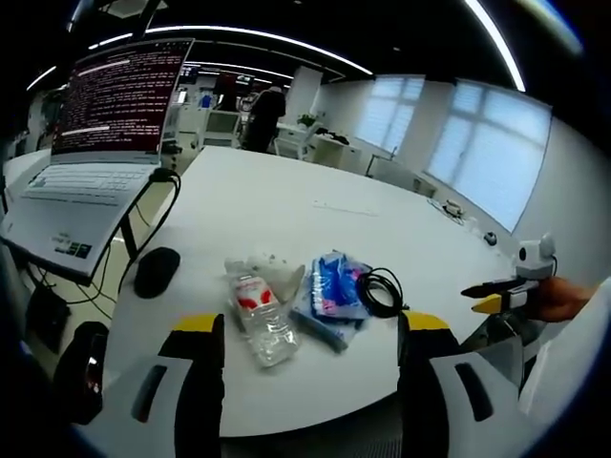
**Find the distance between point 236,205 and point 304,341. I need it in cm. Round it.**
39 cm

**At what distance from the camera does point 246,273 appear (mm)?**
280 mm

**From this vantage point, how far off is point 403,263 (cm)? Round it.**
53 cm

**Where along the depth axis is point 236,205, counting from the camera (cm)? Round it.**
52 cm

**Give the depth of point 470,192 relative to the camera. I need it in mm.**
2026 mm

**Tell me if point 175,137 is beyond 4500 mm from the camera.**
No

